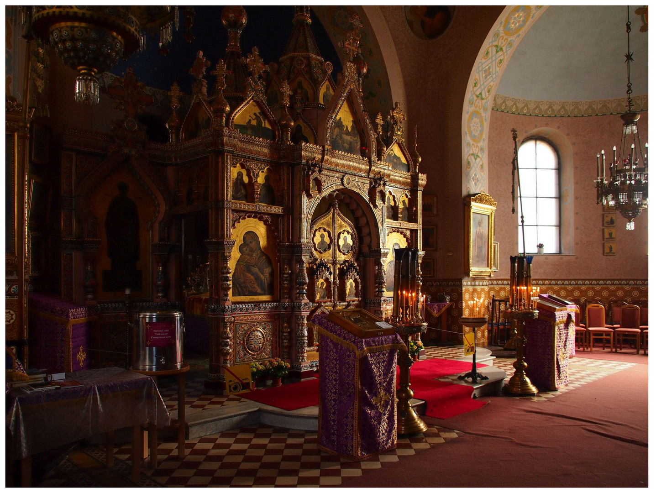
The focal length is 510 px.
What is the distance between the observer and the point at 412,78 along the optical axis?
11625 millimetres

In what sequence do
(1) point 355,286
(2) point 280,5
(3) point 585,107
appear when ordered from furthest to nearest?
(3) point 585,107
(2) point 280,5
(1) point 355,286

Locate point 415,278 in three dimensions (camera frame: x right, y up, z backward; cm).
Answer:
(95, -34, -547)

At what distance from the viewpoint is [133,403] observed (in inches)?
155

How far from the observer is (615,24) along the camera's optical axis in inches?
503

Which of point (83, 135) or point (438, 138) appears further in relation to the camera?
point (438, 138)

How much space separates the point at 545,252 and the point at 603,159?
5.47 meters

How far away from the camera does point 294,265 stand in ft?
25.7

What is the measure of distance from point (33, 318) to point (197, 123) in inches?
138

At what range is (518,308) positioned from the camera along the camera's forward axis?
7.31 meters

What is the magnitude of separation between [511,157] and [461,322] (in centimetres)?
800

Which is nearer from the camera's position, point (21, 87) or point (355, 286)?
point (21, 87)

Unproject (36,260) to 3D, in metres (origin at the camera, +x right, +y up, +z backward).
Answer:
(-3.81, -0.19, -6.62)

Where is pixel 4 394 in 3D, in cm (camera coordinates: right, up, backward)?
(-205, -94, -321)

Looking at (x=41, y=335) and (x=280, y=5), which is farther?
(x=280, y=5)

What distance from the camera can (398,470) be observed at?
4391 mm

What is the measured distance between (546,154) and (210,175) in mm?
10754

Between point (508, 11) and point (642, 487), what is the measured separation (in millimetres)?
9621

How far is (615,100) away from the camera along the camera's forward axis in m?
13.5

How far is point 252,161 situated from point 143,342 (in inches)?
139

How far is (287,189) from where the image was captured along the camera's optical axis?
25.8 feet

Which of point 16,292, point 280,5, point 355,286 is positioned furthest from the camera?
point 280,5

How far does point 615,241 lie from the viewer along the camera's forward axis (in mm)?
13391
